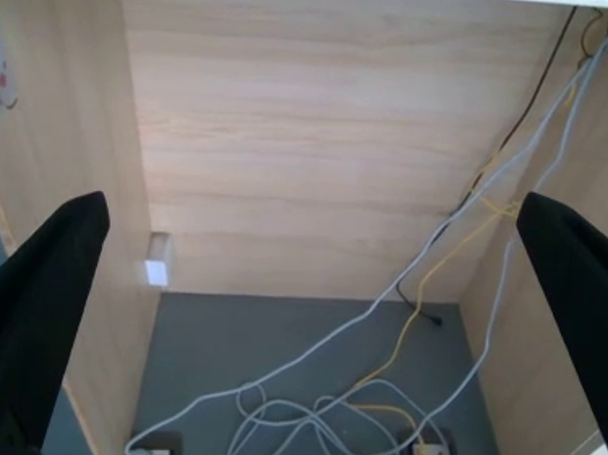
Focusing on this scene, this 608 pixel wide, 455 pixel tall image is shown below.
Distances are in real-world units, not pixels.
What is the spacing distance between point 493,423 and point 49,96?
105.1 centimetres

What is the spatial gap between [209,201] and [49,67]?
0.553 m

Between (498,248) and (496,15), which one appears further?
(498,248)

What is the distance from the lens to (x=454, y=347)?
125.9 centimetres

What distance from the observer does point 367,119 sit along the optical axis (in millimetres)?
963

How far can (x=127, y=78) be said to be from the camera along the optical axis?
85.0 centimetres

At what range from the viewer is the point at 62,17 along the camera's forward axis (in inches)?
22.36

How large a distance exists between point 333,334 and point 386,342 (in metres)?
0.124

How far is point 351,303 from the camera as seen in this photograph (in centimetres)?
130.7

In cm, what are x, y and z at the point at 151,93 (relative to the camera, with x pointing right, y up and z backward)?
(-25.8, 22.6, -90.1)

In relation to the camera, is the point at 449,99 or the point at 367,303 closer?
the point at 449,99

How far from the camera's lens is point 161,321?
4.013 ft

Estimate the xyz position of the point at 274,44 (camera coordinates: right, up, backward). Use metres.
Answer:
(-0.047, 0.290, -0.856)

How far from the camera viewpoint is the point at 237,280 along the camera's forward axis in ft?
4.133

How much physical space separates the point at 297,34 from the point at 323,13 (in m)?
0.051

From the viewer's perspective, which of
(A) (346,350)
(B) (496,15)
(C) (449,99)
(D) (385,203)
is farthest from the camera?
(A) (346,350)

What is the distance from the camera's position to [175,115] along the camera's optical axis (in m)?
0.935

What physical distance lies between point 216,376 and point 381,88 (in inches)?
26.95

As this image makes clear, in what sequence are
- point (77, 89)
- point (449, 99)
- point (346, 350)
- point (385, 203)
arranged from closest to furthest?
point (77, 89), point (449, 99), point (385, 203), point (346, 350)

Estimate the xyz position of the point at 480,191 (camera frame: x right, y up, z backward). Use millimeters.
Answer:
(350, 69, -1088)

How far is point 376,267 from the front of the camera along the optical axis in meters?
1.250

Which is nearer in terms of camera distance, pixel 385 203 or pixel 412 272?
pixel 385 203

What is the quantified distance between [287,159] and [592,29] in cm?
53.3
